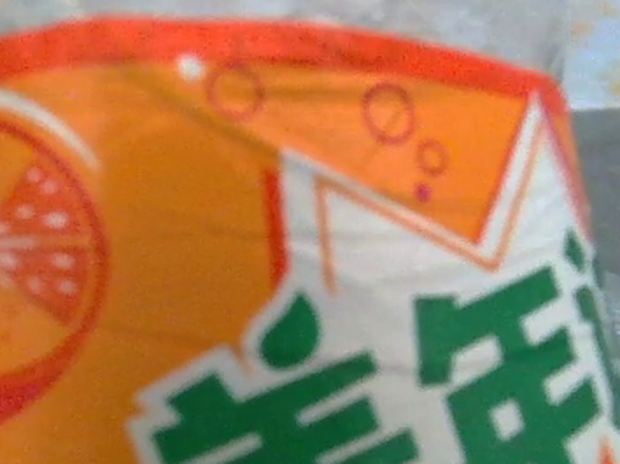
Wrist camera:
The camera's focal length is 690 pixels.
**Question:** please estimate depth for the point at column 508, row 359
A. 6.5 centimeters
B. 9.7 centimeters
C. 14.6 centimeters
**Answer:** A

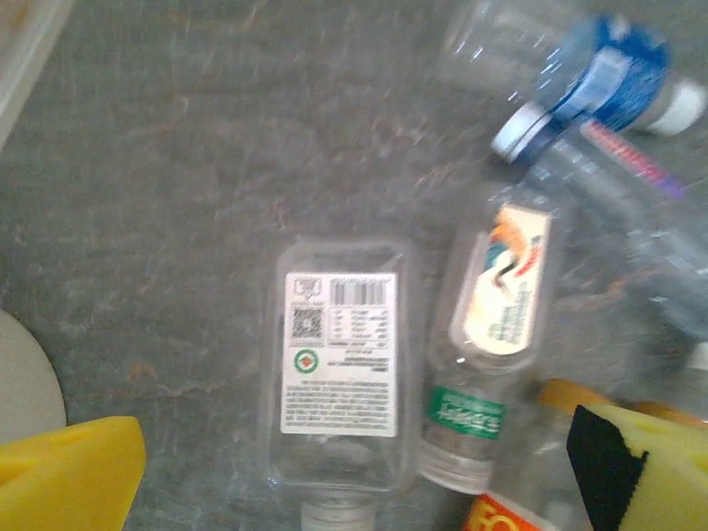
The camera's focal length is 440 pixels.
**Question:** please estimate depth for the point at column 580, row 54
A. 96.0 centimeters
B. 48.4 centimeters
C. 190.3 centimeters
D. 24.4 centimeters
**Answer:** D

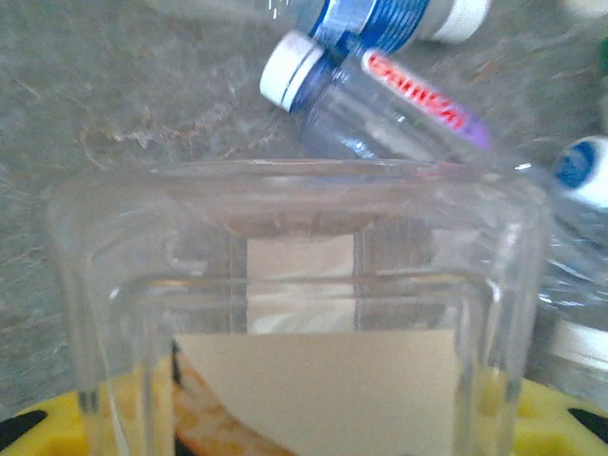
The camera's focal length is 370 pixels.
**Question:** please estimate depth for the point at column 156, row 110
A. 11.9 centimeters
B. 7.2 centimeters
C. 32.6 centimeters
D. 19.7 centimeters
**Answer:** D

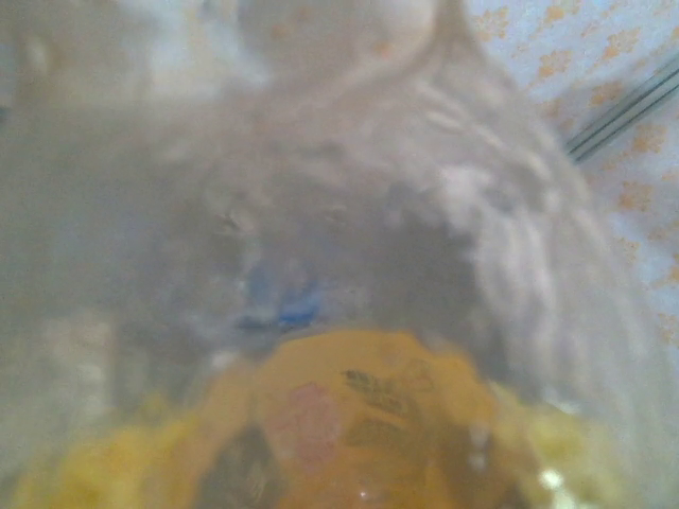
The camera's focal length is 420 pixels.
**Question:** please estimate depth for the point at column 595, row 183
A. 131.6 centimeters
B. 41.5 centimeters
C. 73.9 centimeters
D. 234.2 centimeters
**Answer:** C

